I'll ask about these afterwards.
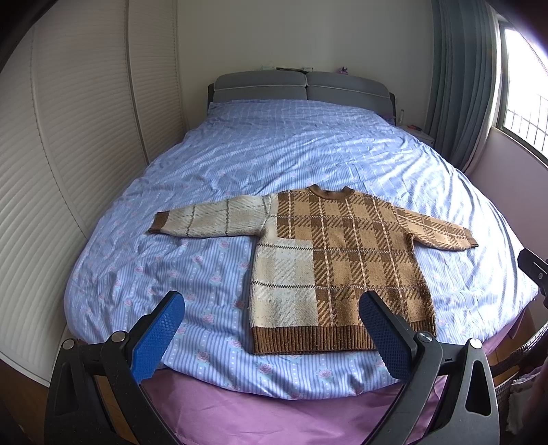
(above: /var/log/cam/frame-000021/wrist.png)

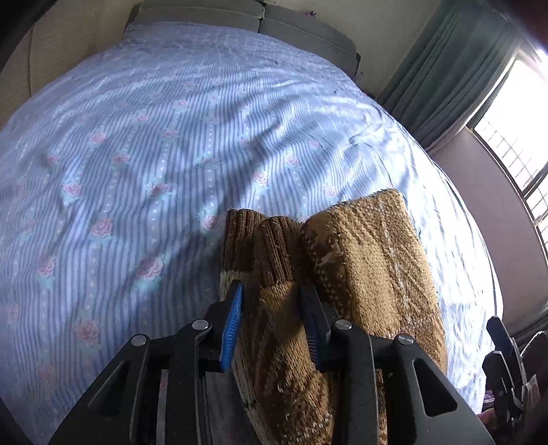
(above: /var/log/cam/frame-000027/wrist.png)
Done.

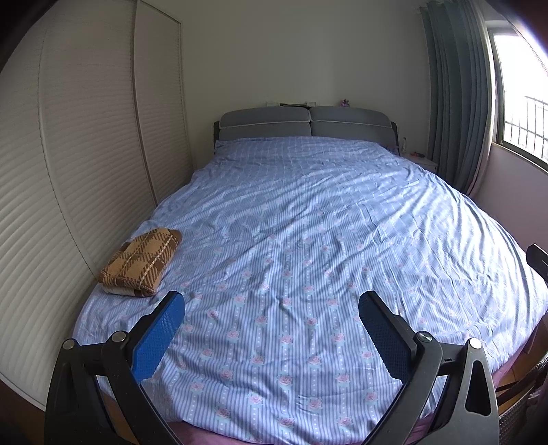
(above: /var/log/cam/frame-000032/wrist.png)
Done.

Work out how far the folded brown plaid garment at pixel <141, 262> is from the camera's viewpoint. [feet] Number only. 1.5
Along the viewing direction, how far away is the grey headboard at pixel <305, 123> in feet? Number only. 5.9
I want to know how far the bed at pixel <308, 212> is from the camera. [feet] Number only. 2.4
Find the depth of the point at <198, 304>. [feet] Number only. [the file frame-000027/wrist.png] 0.4
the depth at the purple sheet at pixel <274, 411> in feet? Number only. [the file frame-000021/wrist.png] 0.8
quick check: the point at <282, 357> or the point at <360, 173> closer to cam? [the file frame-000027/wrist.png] point at <282, 357>
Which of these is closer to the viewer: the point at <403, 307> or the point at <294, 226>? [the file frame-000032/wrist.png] point at <403, 307>
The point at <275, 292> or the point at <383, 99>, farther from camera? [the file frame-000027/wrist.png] point at <383, 99>
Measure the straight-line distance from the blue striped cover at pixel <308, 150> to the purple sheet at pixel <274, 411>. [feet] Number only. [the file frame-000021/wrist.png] 2.8
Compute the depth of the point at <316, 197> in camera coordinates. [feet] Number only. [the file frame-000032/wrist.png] 2.7
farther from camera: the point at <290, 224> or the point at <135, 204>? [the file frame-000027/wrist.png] point at <135, 204>
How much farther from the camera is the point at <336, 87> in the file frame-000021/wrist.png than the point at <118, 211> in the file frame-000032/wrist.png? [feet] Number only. 1.3
